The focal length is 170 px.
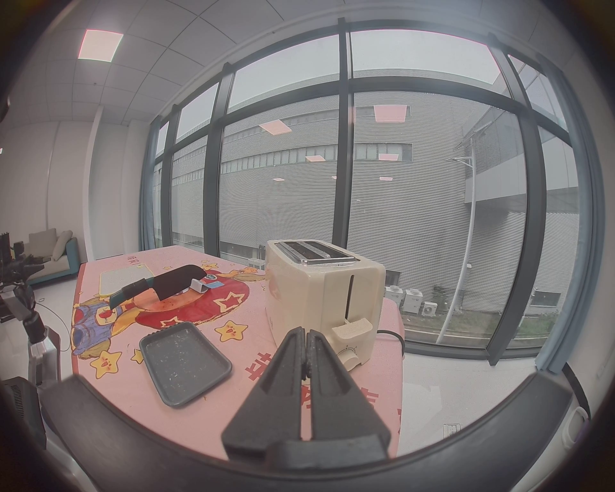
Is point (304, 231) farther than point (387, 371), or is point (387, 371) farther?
point (304, 231)

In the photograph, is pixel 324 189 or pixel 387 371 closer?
pixel 387 371

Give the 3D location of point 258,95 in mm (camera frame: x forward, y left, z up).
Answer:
(1322, 506, 1562)

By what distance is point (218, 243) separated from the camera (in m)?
1.853

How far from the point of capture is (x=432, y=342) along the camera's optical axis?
1035mm

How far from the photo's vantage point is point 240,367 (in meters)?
0.200

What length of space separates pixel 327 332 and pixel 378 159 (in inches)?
46.46

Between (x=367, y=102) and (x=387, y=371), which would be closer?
(x=387, y=371)

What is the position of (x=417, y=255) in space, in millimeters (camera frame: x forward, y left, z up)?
(998, -746, -66)

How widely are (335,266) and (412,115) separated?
4.393 ft

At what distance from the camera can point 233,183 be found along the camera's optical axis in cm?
162.9

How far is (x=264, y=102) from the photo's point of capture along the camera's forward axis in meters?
1.248

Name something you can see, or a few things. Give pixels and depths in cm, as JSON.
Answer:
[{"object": "toaster", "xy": [320, 288], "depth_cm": 16.6}]

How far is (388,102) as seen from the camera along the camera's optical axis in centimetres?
89.8

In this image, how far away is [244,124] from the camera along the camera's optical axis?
1.467m

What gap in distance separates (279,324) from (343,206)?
38.35 inches

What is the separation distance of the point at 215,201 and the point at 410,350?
2392 mm

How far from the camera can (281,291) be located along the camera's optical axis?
8.18 inches
